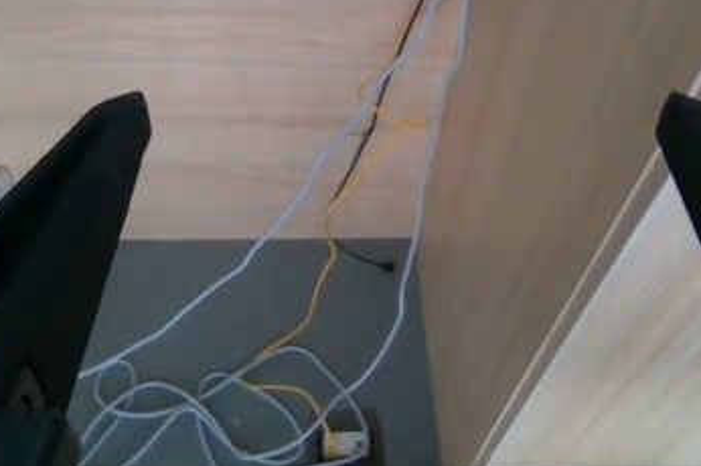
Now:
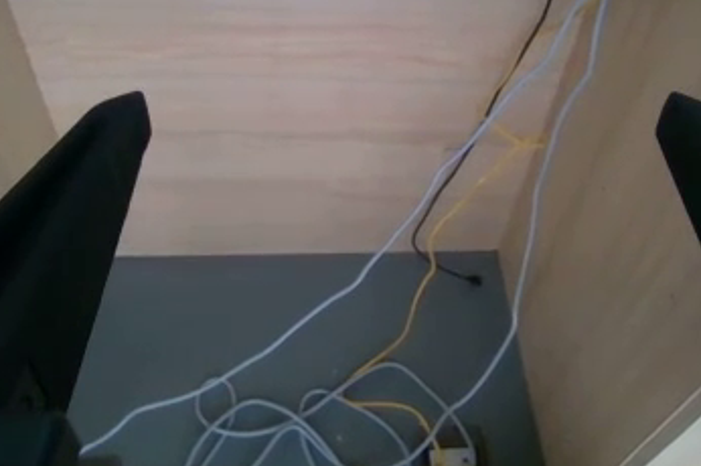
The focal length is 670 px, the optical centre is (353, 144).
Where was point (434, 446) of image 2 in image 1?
[325, 429]
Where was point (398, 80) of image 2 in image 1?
[286, 63]
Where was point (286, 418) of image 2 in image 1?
[183, 400]
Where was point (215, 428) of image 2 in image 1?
[111, 409]
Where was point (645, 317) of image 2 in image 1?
[499, 297]
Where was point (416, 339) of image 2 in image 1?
[321, 324]
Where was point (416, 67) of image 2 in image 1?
[302, 51]
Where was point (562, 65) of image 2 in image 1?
[445, 49]
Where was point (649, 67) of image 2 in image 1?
[502, 48]
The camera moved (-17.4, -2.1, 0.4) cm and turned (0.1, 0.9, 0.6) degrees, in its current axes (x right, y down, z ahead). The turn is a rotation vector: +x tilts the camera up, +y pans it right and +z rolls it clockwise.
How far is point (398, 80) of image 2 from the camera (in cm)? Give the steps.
Same point in image 1: (286, 63)
Lens distortion: small
Without the rotation = (286, 63) rotated by (-0.1, -0.9, -0.6) degrees = (275, 65)
Shift in x = 275 − 398 = -123 px
Pixels from centre = 275 − 353 = -78 px
Depth = (focal length × move right − pixels from centre × move ahead) ÷ shift = (670 × (-17.4) − (-78) × 0.4) ÷ (-123) = (-11658 − (-31.2)) ÷ (-123) = -11626.8 ÷ (-123) = 94.5 cm
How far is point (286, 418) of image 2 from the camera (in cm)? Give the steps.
Same point in image 1: (183, 400)
Lens distortion: small
Without the rotation = (183, 400) rotated by (-0.1, -0.9, -0.6) degrees = (174, 404)
Shift in x = 174 − 286 = -112 px
Pixels from centre = 174 − 353 = -179 px
Depth = (focal length × move right − pixels from centre × move ahead) ÷ shift = (670 × (-17.4) − (-179) × 0.4) ÷ (-112) = (-11658 − (-71.6)) ÷ (-112) = -11586.4 ÷ (-112) = 103.5 cm
